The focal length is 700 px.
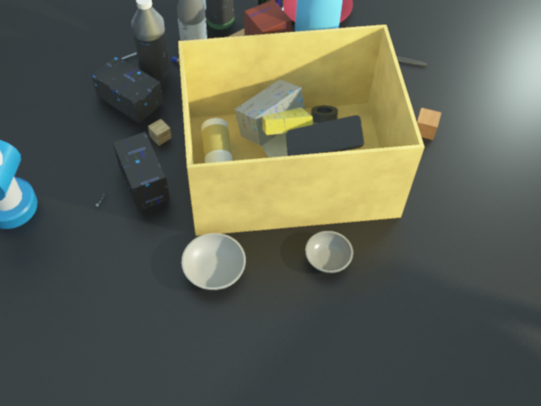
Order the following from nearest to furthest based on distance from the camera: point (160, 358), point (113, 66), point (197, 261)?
1. point (160, 358)
2. point (197, 261)
3. point (113, 66)

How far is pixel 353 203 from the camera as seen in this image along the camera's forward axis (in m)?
1.309

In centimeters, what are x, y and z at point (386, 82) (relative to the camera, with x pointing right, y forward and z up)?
(22.4, 137.0, 23.4)

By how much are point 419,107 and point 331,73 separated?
0.744 feet

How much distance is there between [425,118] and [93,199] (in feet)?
2.289

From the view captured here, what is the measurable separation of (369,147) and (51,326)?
72.5cm

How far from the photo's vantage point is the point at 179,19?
1499 mm

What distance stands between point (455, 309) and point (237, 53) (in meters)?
0.630

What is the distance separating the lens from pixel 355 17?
1685 millimetres

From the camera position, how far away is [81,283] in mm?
1273

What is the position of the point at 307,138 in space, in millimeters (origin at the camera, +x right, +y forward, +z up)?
(67, 1289, 119)

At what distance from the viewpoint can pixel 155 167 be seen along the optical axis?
132.7cm

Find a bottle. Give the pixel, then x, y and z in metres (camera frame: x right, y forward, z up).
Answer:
(150, 40), at (-0.252, 1.458, 0.342)

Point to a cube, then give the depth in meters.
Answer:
(428,122), 1.452 meters

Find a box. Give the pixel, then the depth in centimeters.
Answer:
[142,171], 132.1 centimeters

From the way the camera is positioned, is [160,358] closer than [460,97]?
Yes

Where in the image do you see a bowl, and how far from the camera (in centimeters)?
(328, 251), 132.0 centimeters

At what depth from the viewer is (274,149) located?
139.0cm

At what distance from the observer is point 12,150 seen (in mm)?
1258

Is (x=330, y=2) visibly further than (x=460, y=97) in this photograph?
No

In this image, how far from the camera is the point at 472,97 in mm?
1550
